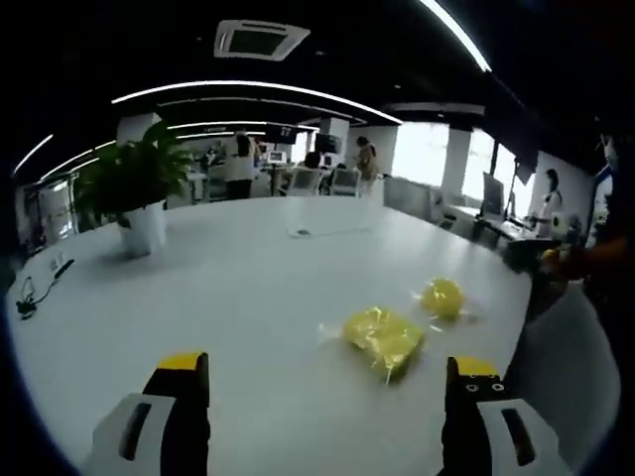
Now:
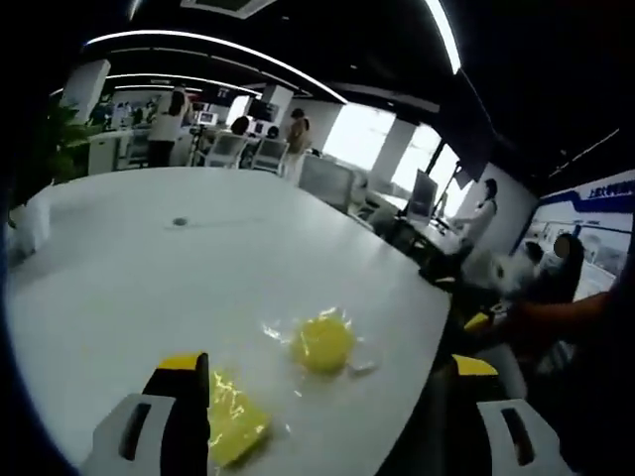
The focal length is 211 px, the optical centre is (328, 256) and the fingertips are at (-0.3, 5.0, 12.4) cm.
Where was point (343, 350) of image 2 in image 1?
[460, 303]
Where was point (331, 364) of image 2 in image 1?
[455, 307]
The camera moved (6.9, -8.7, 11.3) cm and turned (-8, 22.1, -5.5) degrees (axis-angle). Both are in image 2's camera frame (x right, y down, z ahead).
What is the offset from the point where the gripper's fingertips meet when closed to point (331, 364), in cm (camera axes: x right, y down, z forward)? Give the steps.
Same point in image 1: (455, 307)
Lens distortion: noticeable, but triangulation still works here
With the camera's turn undone = (455, 307) rotated by (8, -22.1, 5.5) degrees = (356, 278)
Shift in y = 278 − 364 = -86 px
Pixels from centre = 278 − 256 = 22 px
Depth = (focal length × move down − pixels from centre × move ahead) / shift = (211 × (-8.7) − 22 × 11.3) / (-86) = (-1835.7 − 248.6) / (-86) = -2084.3 / (-86) = 24.2 cm
Right of the camera ≈ 0.5 cm
Down from the camera ≈ 13.7 cm
From the fingertips = (right, down, depth) − fingertips = (0.5, 13.7, 24.2) − (-0.3, 5.0, 12.4) = (0.8, 8.7, 11.8) cm
Between the fingers? no
